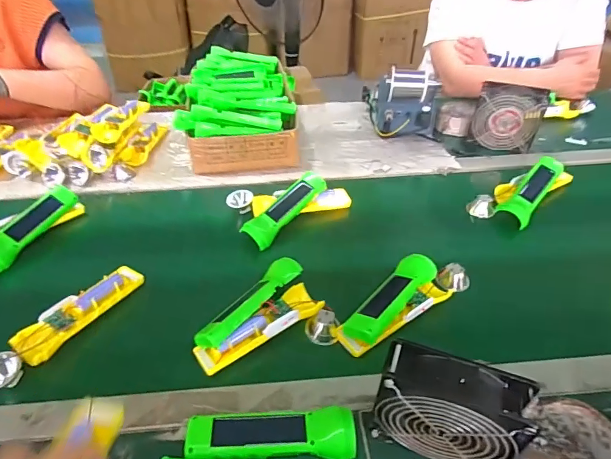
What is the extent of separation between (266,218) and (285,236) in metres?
0.057

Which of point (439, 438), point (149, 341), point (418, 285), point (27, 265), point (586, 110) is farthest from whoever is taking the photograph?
point (586, 110)

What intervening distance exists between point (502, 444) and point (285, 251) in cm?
41.8

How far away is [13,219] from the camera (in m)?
0.605

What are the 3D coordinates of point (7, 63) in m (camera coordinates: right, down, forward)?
(-0.721, -0.401, 0.953)

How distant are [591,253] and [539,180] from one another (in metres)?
0.179

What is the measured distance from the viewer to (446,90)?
101.6cm

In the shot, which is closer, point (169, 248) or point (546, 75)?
point (169, 248)

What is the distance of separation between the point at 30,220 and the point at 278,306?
1.399ft

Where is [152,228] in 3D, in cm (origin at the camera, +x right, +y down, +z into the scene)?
(-28.7, -0.2, 74.5)

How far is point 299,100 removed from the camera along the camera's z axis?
4.144 ft

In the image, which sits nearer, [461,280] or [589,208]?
[461,280]

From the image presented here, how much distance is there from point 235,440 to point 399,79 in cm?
69.6

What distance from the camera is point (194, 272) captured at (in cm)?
78.3

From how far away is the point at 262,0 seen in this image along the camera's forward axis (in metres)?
1.391

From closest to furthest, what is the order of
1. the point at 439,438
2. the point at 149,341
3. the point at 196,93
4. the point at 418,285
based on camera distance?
1. the point at 439,438
2. the point at 418,285
3. the point at 149,341
4. the point at 196,93

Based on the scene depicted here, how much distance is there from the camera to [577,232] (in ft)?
2.523

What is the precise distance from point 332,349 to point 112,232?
0.448m

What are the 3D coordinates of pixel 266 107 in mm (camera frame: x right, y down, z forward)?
(-76, -237, 791)

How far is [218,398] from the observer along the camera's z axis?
0.429m

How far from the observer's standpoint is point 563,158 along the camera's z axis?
865mm

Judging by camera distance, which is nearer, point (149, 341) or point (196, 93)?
point (149, 341)

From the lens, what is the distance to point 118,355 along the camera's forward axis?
0.652m
